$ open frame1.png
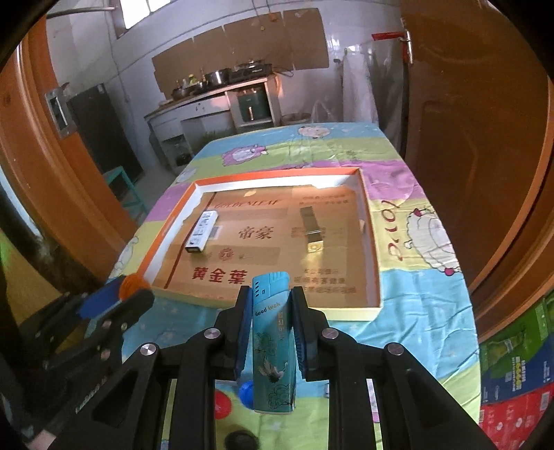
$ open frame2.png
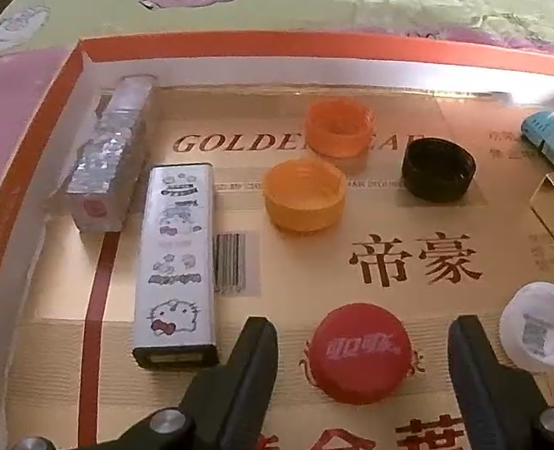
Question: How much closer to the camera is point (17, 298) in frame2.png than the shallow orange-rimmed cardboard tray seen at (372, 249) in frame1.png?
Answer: 6.5 centimeters

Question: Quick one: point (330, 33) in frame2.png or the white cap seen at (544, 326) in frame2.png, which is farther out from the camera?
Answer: point (330, 33) in frame2.png

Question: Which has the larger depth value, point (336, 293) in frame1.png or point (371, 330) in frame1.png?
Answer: point (336, 293) in frame1.png

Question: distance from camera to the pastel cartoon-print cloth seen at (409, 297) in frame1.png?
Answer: approx. 18.6 centimeters

